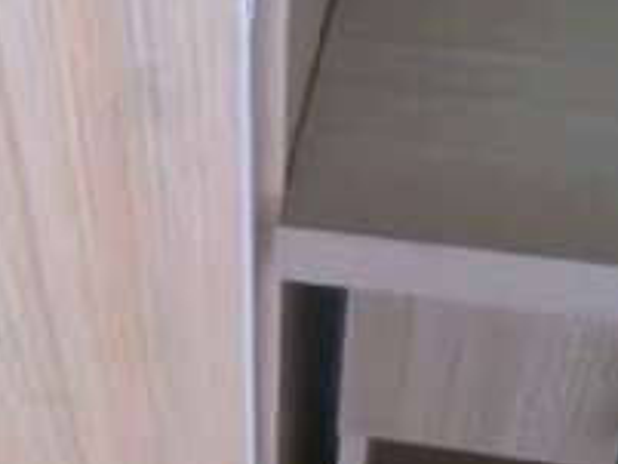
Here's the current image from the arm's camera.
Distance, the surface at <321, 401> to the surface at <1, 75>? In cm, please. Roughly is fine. 28 cm
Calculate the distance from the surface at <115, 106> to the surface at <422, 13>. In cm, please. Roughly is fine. 20 cm
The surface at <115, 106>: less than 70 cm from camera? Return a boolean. true
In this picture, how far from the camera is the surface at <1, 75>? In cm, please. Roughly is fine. 35 cm
